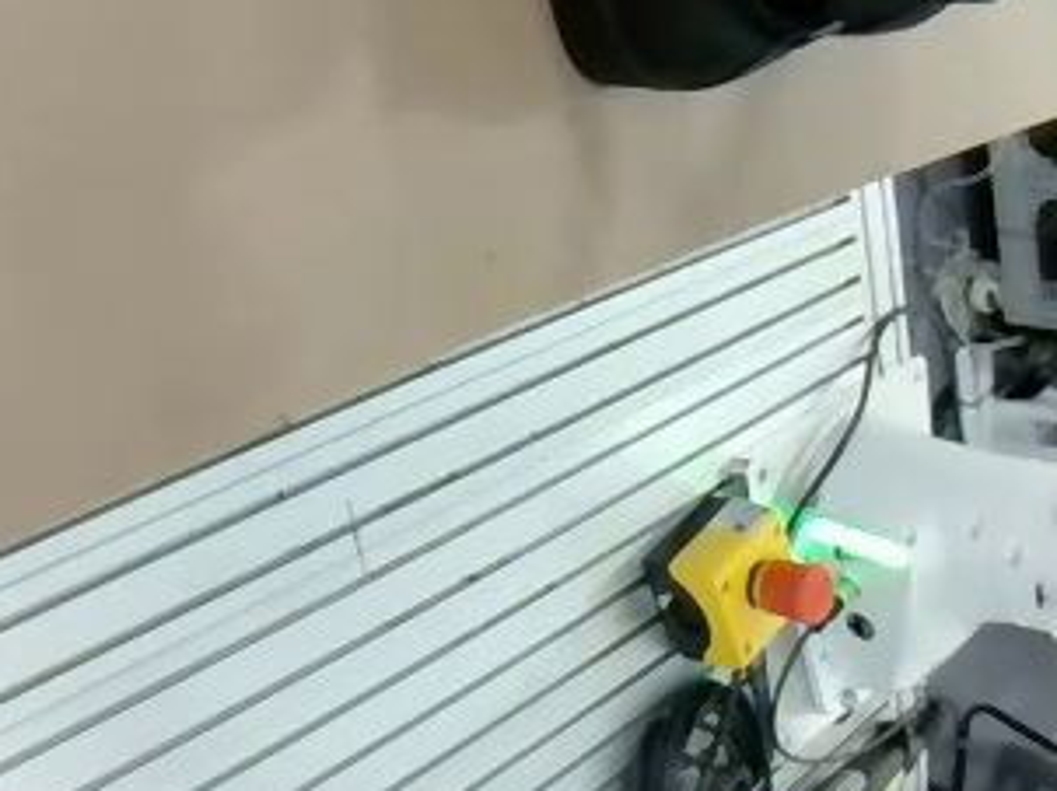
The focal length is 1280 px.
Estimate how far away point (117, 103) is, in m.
0.373
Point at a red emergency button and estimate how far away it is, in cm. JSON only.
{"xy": [796, 593], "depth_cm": 71.7}
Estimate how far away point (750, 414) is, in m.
0.816
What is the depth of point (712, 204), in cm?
55.0
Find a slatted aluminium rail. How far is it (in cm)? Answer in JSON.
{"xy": [292, 715], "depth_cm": 63.2}
